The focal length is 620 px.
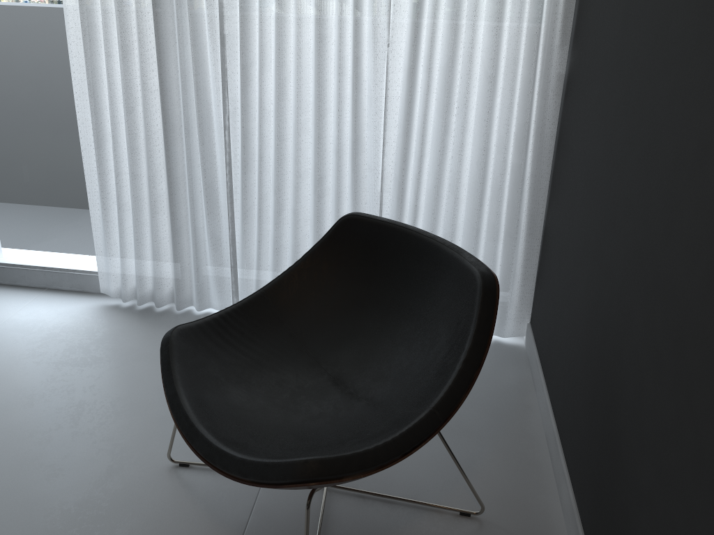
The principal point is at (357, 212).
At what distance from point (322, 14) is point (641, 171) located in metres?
1.26

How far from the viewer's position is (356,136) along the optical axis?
228cm

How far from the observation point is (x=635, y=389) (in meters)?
1.26

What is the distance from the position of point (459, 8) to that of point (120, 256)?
1.70 meters

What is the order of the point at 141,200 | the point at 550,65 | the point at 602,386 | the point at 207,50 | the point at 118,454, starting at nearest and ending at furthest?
the point at 602,386, the point at 118,454, the point at 550,65, the point at 207,50, the point at 141,200

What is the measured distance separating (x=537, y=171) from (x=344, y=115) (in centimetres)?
75

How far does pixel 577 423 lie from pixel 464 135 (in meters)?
1.05

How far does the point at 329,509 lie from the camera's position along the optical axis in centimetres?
170

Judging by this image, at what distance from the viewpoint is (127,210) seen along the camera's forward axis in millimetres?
2585

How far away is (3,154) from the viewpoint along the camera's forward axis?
2.69 metres

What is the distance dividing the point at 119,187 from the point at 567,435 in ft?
6.23

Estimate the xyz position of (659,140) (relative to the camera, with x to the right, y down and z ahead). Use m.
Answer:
(0.60, -0.14, 1.23)

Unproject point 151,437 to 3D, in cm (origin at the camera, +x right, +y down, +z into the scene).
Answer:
(-65, 71, 194)

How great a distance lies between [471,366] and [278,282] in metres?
0.70

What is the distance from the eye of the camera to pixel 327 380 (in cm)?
176

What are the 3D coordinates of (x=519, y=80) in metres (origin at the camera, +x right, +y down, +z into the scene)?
(0.58, -0.47, 2.20)

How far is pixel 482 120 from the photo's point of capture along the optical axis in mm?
2227

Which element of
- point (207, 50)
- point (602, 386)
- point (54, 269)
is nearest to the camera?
point (602, 386)

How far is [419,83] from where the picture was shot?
225 centimetres

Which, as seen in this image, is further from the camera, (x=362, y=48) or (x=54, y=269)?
(x=54, y=269)

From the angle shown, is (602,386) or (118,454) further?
(118,454)

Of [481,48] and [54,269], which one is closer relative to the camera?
[481,48]

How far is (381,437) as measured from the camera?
141 centimetres
